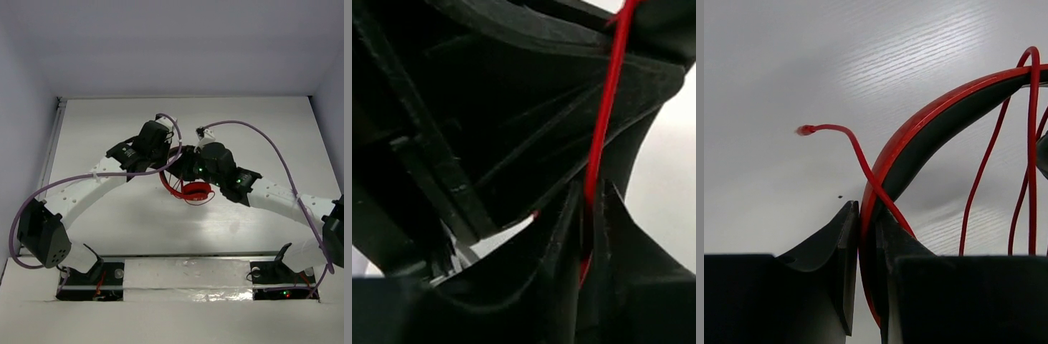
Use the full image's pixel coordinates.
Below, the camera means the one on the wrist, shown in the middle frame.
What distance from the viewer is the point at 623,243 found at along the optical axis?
9.4 centimetres

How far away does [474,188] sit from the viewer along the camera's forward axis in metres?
0.127

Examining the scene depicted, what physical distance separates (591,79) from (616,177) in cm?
5.2

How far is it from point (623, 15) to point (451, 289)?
9.0cm

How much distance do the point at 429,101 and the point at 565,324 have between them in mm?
54

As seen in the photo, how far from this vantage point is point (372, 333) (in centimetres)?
3.4

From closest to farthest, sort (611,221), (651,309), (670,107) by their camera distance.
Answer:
(651,309) → (611,221) → (670,107)

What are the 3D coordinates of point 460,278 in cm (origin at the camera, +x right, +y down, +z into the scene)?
(-1.0, 1.7, 8.2)

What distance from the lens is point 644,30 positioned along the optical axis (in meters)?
0.131

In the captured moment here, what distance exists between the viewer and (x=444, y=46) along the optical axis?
0.347ft

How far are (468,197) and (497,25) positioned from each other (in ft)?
0.143

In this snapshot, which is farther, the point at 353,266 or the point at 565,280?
the point at 353,266

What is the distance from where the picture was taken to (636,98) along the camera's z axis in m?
0.146

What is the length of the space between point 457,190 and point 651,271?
5.8 cm

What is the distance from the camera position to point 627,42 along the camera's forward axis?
0.136 metres

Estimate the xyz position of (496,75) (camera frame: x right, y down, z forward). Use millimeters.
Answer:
(-6, -23, 117)

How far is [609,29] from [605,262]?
0.248 feet

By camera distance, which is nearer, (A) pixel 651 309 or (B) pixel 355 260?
(A) pixel 651 309

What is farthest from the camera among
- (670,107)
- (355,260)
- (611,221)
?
(355,260)

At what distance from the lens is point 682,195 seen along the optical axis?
0.343 metres

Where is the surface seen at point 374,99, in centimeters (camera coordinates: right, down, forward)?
(-2.9, -1.4, 10.1)

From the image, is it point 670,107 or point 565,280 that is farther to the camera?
point 670,107

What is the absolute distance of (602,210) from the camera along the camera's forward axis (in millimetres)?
114
